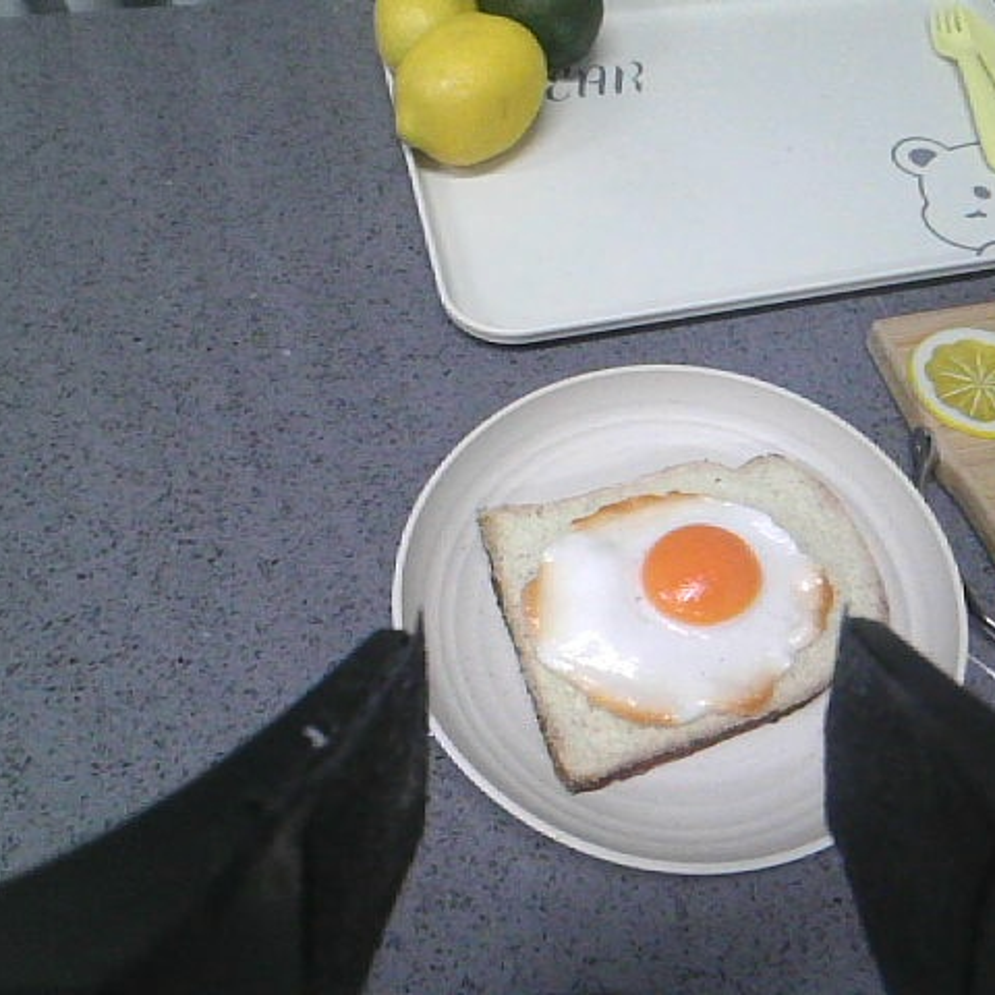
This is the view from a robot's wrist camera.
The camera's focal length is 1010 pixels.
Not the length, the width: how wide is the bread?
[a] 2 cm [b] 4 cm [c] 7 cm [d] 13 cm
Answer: [d] 13 cm
